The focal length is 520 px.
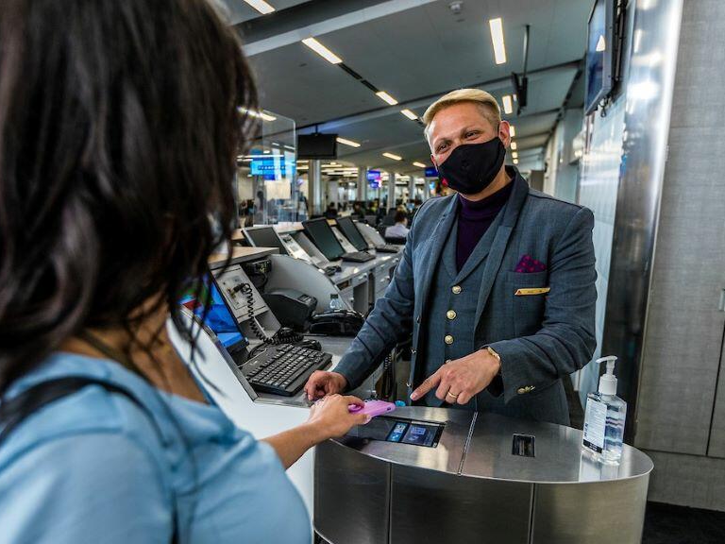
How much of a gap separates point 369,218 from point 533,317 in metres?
14.9

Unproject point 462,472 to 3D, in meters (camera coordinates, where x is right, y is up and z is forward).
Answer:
(0.21, -0.44, 1.15)

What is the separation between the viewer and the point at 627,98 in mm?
3323

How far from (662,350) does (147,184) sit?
300cm

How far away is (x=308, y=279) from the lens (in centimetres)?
259

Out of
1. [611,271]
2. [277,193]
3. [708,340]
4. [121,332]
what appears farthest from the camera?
[277,193]

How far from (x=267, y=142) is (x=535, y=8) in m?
5.23

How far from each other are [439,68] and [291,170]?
12.4 ft

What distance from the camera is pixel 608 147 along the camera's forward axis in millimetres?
3974

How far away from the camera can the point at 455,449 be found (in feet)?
4.15

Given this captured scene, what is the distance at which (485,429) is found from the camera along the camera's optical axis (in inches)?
53.8

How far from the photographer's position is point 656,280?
2.78 meters

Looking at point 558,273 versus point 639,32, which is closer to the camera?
point 558,273

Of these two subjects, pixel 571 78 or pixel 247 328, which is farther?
pixel 571 78

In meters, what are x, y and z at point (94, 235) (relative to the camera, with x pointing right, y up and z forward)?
(-0.21, 0.03, 0.39)

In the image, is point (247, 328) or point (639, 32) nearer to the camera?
point (247, 328)

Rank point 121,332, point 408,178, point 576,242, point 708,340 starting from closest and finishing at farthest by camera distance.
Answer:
point 121,332
point 576,242
point 708,340
point 408,178

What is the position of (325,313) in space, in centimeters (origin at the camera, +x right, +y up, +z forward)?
(-17, -19, 237)

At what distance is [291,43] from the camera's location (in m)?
8.23

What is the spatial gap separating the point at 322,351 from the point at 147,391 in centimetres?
157

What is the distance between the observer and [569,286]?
4.70 ft

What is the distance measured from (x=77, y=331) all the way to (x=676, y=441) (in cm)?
321

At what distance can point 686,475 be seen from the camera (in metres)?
2.88
